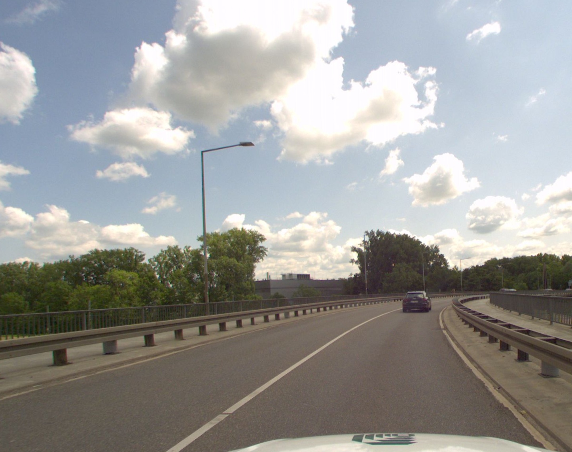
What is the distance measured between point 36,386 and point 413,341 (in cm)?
849

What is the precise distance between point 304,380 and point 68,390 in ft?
12.1

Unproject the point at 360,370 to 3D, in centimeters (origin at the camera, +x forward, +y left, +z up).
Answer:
(685, -138, -268)

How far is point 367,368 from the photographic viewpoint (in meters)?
6.96

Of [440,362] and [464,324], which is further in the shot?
[464,324]

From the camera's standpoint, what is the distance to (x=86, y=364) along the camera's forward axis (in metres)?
8.77

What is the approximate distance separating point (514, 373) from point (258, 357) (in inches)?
226

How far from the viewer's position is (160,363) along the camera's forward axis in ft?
29.5

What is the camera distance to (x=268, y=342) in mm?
11600

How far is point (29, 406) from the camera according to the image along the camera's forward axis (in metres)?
5.95

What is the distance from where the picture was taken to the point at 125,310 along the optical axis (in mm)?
14602

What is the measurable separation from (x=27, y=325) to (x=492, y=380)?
37.3 ft

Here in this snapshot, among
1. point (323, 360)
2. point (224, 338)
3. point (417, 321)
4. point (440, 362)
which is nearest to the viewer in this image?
point (440, 362)

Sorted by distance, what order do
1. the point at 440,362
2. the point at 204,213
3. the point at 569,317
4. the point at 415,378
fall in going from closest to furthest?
1. the point at 415,378
2. the point at 440,362
3. the point at 569,317
4. the point at 204,213

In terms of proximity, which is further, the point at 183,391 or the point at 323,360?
the point at 323,360

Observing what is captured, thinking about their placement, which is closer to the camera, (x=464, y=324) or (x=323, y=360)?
(x=323, y=360)

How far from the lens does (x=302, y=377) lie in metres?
6.59

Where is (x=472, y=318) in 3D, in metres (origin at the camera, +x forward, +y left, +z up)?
(10.54, -5.64, -2.72)

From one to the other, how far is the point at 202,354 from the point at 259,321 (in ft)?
31.9

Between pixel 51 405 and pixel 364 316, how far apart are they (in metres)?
17.3

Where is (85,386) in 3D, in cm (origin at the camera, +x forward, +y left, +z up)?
(700, 322, -267)

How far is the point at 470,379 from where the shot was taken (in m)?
5.69

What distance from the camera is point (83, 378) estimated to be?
7.56 meters
